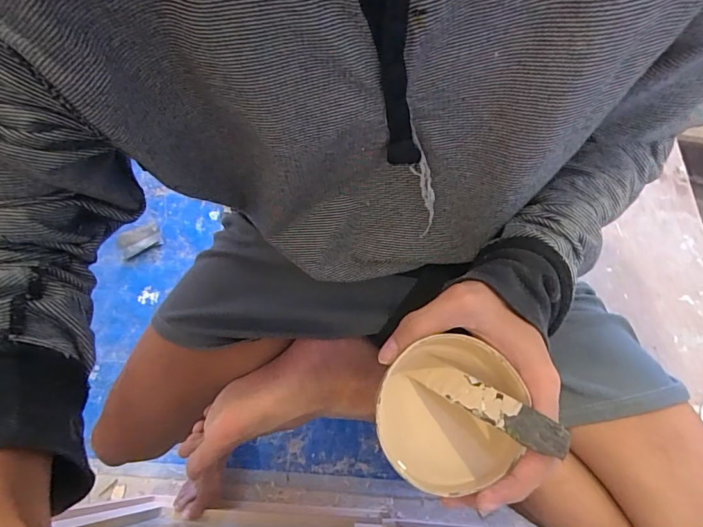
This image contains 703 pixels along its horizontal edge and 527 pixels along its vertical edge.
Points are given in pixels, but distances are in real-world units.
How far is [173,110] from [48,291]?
141 mm

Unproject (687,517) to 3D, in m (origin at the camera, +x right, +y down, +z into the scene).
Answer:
(0.280, 0.211, 0.368)

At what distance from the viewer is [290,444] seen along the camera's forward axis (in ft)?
3.49

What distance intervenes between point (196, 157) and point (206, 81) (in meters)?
0.07

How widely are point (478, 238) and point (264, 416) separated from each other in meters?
0.29

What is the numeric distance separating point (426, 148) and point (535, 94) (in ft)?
0.28

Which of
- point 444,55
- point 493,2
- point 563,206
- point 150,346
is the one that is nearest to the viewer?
point 493,2

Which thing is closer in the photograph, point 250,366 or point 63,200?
point 63,200

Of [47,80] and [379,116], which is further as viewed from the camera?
[379,116]

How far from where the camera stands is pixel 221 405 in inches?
19.61

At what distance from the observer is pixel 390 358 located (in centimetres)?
26.4

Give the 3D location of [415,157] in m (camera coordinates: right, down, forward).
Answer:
(0.046, -0.077, 0.322)

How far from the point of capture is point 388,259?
407 millimetres

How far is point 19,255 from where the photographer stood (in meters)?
0.28

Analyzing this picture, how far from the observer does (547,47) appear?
23.9cm

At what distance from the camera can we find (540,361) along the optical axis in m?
0.26

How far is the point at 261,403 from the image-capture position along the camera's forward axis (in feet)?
1.58

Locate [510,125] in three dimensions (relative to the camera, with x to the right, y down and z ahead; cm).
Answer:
(10.1, -8.8, 28.2)

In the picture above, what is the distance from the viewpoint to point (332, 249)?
41.1 cm

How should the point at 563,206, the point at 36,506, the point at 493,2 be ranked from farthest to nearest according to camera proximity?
the point at 563,206 → the point at 493,2 → the point at 36,506

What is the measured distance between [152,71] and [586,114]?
0.26 m

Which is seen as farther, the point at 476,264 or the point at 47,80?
the point at 476,264

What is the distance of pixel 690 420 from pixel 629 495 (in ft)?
0.29
